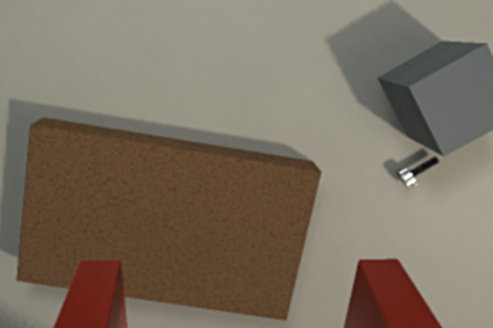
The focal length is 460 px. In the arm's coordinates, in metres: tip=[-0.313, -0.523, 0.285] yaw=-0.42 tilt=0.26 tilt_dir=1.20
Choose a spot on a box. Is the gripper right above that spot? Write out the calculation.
Box: at (165, 216)
Where the gripper would land: (213, 116)
Gap right in the image: about -0.032 m
Gap up in the image: about -0.065 m
Image right, in the arm's axes = (cos(yaw), sin(yaw)) = (cos(-0.42), sin(-0.42)) = (0.913, -0.408)
Image up, in the arm's axes = (-sin(yaw), cos(yaw)) = (0.408, 0.913)
Move = gap right * image right + gap up * image up = -0.032 * (0.913, -0.408) + (-0.065) * (0.408, 0.913) = (-0.056, -0.046) m
Goal = tip + move = (-0.313, -0.523) + (-0.056, -0.046) = (-0.369, -0.569) m
Length of the move = sqrt((-0.056)^2 + (-0.046)^2) = 0.072 m
Lined up (within 0.02 m)? 0.072 >= 0.02, so no
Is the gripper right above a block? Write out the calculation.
Block: at (449, 95)
Where the gripper would land: (213, 116)
Gap right in the image: about 0.138 m
Gap up in the image: about 0.022 m
Image right, in the arm's axes = (cos(yaw), sin(yaw)) = (cos(-0.42), sin(-0.42)) = (0.913, -0.408)
Image up, in the arm's axes = (-sin(yaw), cos(yaw)) = (0.408, 0.913)
Move = gap right * image right + gap up * image up = 0.138 * (0.913, -0.408) + 0.022 * (0.408, 0.913) = (0.135, -0.036) m
Goal = tip + move = (-0.313, -0.523) + (0.135, -0.036) = (-0.178, -0.559) m
Length of the move = sqrt(0.135^2 + (-0.036)^2) = 0.140 m
Lined up (within 0.02 m)? 0.140 >= 0.02, so no
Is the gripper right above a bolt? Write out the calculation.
Bolt: at (416, 171)
Where the gripper would land: (213, 116)
Gap right in the image: about 0.143 m
Gap up in the image: about -0.038 m
Image right, in the arm's axes = (cos(yaw), sin(yaw)) = (cos(-0.42), sin(-0.42)) = (0.913, -0.408)
Image up, in the arm's axes = (-sin(yaw), cos(yaw)) = (0.408, 0.913)
Move = gap right * image right + gap up * image up = 0.143 * (0.913, -0.408) + (-0.038) * (0.408, 0.913) = (0.115, -0.093) m
Goal = tip + move = (-0.313, -0.523) + (0.115, -0.093) = (-0.198, -0.616) m
Length of the move = sqrt(0.115^2 + (-0.093)^2) = 0.148 m
Lined up (within 0.02 m)? 0.148 >= 0.02, so no
